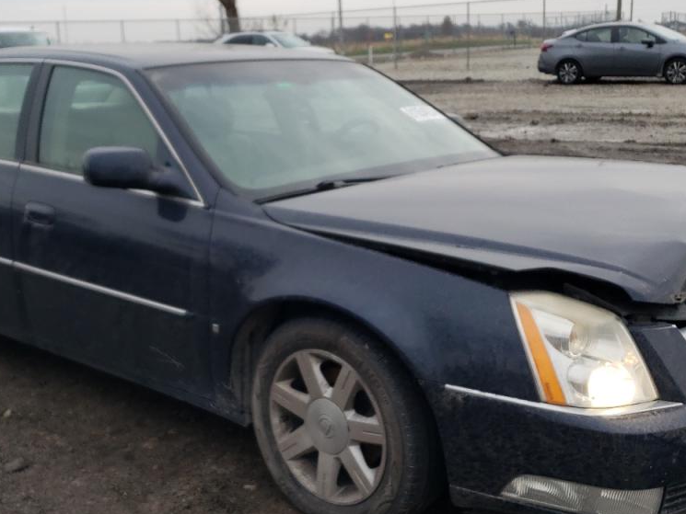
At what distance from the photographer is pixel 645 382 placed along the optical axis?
110 inches

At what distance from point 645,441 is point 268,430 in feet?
4.39

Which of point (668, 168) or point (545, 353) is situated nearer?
point (545, 353)

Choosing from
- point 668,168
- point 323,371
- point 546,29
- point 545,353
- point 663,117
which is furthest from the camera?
point 546,29

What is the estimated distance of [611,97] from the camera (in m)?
19.5

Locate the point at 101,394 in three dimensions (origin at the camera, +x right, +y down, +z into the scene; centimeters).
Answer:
(-112, 64, 470)

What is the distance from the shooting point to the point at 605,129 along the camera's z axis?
14009mm

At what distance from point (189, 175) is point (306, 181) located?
43 cm

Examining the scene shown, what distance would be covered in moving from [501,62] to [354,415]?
1316 inches

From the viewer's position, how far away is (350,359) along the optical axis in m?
3.16

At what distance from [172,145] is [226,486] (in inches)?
51.0

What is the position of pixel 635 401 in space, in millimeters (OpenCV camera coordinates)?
(796, 394, 2787)

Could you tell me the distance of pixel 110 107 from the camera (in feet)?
13.6

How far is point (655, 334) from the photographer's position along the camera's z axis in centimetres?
284

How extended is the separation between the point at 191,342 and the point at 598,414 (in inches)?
61.7

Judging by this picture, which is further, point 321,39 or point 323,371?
point 321,39

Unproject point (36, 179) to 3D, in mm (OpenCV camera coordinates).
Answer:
(-1317, -332, 4349)

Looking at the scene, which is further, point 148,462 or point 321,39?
point 321,39

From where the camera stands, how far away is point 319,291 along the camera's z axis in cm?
321

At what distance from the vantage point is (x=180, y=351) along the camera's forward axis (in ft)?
12.4

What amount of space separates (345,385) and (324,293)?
30cm

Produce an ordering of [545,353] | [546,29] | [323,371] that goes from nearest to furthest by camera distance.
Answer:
[545,353] → [323,371] → [546,29]

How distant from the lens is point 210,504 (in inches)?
142
